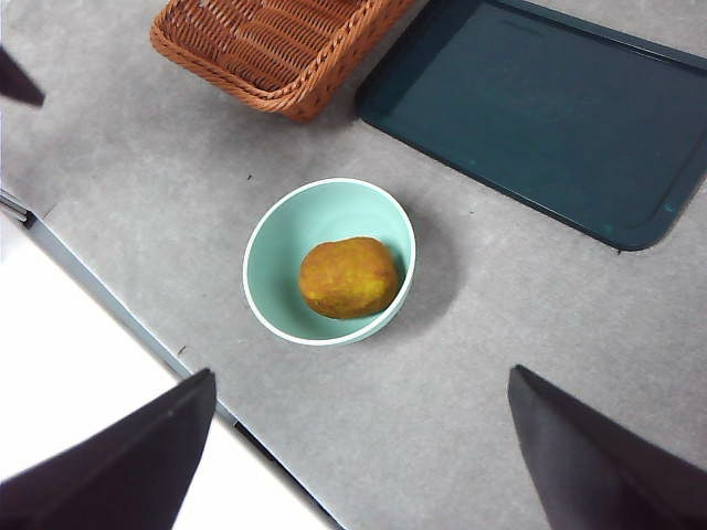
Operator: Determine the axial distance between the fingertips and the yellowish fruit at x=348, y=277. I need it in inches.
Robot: 7.9 inches
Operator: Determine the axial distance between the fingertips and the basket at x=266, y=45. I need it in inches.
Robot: 16.6 inches
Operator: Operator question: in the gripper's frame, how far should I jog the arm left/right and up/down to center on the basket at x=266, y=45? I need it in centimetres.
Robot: left by 9.2 centimetres and up by 9.4 centimetres
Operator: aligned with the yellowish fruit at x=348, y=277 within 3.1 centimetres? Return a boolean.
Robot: false
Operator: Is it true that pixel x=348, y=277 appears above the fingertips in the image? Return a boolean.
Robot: true
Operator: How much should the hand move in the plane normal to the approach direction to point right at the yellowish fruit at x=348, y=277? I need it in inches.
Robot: left by 0.4 inches and down by 2.2 inches
